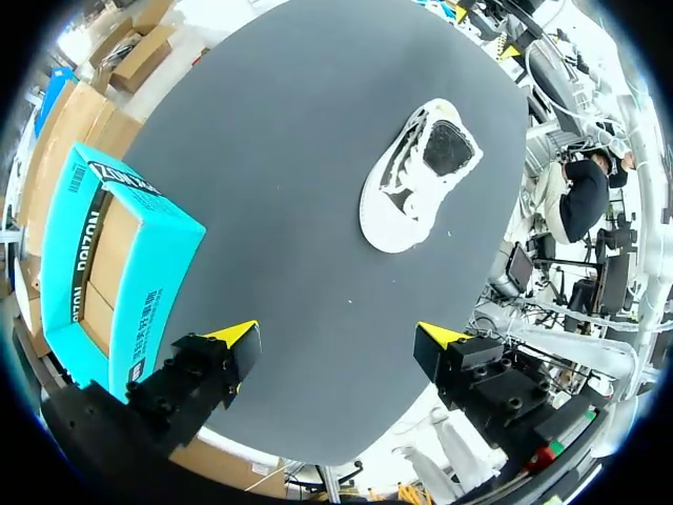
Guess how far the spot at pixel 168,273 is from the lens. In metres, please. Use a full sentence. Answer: Along the camera's viewing axis, the spot at pixel 168,273 is 0.211 m out.
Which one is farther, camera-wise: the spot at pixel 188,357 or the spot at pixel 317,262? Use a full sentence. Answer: Of the pair the spot at pixel 188,357 and the spot at pixel 317,262, the one farther out is the spot at pixel 317,262.
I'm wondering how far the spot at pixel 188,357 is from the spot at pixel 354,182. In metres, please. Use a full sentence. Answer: Measured point to point, the spot at pixel 354,182 and the spot at pixel 188,357 are 0.285 m apart.
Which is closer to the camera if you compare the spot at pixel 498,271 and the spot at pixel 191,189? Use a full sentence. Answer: From the camera's viewpoint, the closer of the spot at pixel 498,271 and the spot at pixel 191,189 is the spot at pixel 191,189.
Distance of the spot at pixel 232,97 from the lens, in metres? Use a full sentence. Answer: The camera's distance to the spot at pixel 232,97 comes out to 0.263 m.
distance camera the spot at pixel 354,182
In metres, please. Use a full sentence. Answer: The spot at pixel 354,182 is at a depth of 0.302 m.
